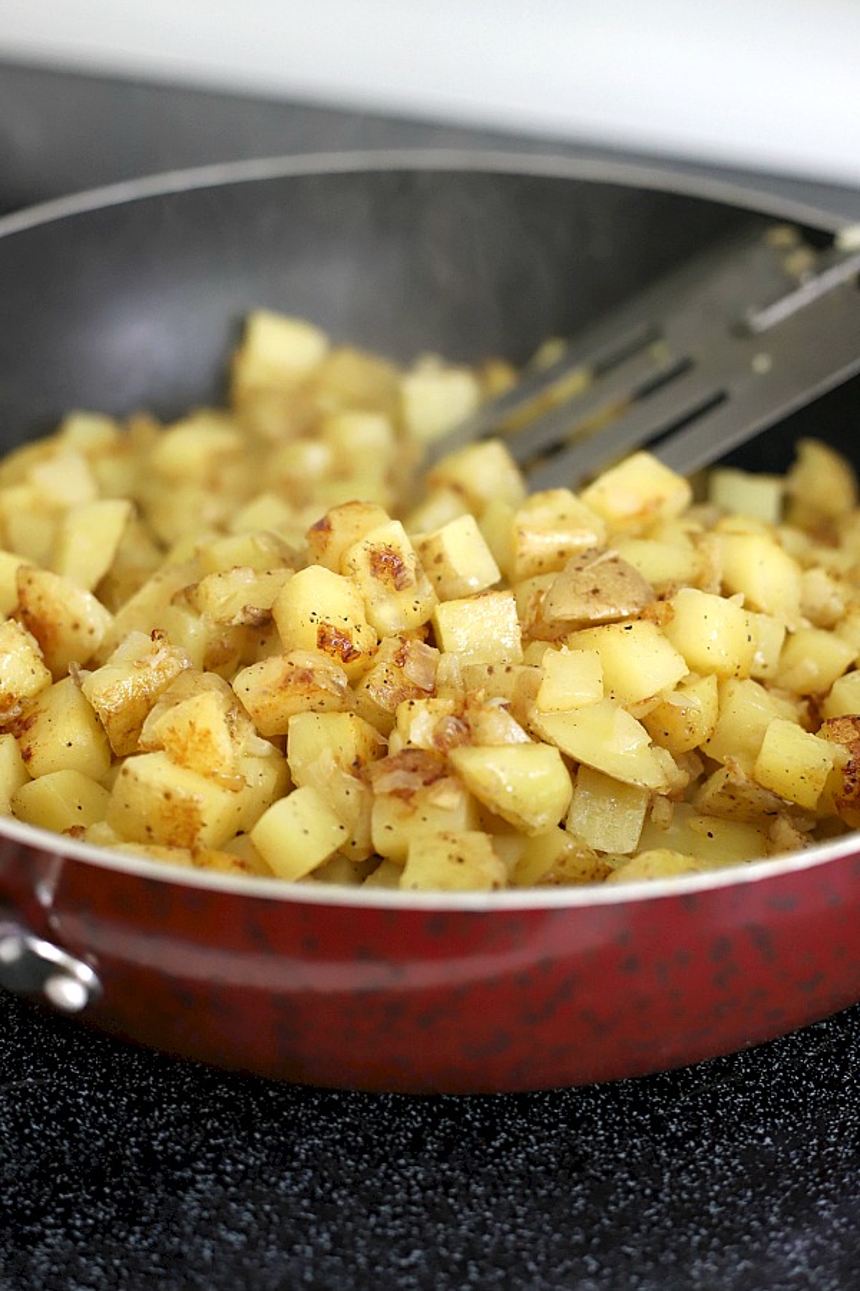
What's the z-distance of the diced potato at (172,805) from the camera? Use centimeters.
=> 36.7 cm.
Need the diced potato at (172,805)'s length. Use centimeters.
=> Looks like 2.4 cm.
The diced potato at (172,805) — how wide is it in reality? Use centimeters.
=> About 1.4 cm, judging by the image.
